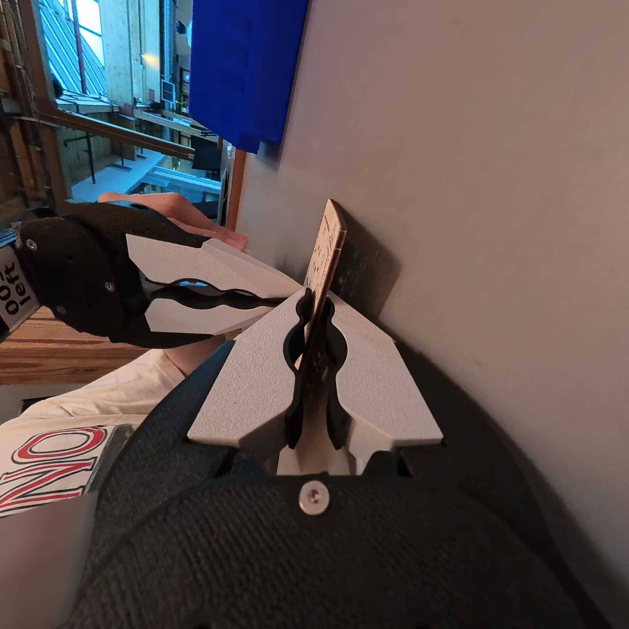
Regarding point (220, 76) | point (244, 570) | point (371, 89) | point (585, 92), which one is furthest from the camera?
point (220, 76)

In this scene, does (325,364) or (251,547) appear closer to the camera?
(251,547)

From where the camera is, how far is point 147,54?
15.445 ft

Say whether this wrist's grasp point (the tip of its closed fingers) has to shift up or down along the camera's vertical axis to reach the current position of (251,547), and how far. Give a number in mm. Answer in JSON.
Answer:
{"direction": "down", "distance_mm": 53}

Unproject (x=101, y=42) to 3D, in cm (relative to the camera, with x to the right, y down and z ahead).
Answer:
(-353.0, -450.5, 436.5)

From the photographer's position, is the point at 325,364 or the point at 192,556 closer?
the point at 192,556

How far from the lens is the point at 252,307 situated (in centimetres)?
15.7

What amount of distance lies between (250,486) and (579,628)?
5.4 centimetres

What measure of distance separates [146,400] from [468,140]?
461mm

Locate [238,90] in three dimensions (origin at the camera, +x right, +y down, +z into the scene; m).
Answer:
(-0.081, -0.238, 0.280)

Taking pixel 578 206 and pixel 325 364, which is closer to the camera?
pixel 578 206

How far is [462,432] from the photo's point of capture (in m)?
0.065

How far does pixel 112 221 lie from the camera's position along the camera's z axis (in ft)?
0.457

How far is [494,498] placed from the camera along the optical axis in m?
0.053

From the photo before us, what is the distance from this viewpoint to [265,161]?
0.407 m

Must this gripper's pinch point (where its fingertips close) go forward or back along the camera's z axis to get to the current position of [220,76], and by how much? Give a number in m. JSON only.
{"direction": "forward", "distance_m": 0.116}

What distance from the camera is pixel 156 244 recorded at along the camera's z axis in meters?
0.143

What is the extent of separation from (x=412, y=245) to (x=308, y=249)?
118 mm

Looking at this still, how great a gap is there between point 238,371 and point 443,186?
0.097 m

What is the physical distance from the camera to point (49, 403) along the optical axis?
35.4 centimetres

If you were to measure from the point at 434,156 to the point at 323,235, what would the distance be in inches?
2.54

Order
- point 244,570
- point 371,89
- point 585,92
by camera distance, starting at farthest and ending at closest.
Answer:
point 371,89 → point 585,92 → point 244,570

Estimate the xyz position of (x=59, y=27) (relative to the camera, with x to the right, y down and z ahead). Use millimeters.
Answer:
(-3668, -4130, 3800)

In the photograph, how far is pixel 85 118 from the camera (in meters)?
3.744

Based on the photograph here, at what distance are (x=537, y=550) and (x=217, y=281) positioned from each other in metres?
0.152

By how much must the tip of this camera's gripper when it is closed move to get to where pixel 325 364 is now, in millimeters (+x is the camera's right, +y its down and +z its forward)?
(7, 45, 9)

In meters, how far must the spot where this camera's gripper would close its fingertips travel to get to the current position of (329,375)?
0.053
